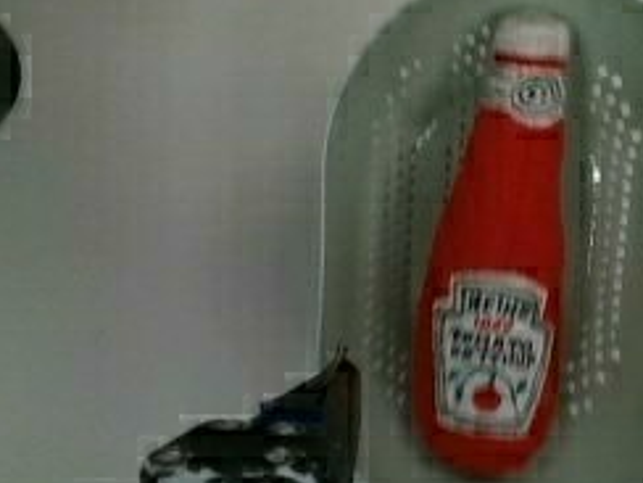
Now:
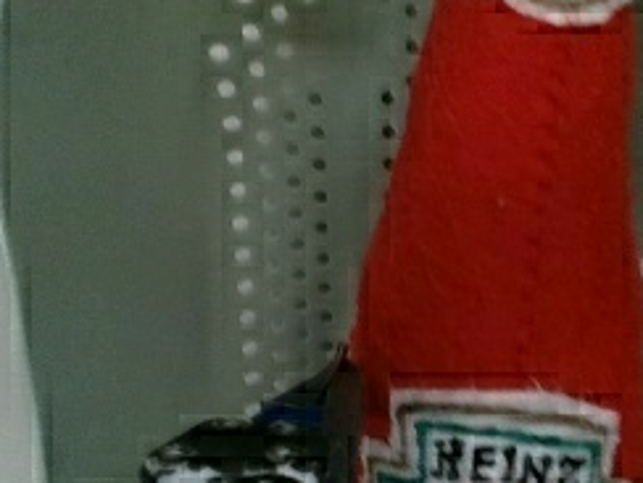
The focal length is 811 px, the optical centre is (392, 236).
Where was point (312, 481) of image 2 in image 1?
on the gripper
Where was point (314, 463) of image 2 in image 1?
on the gripper
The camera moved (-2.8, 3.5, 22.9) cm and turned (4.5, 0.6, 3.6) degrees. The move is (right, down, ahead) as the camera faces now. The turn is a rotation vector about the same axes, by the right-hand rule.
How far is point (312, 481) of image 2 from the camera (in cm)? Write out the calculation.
In image 1: it moves with the camera, so can't triangulate
Depth ≈ 10.8 cm
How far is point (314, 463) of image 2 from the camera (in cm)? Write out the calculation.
In image 1: it moves with the camera, so can't triangulate
Depth ≈ 11.2 cm
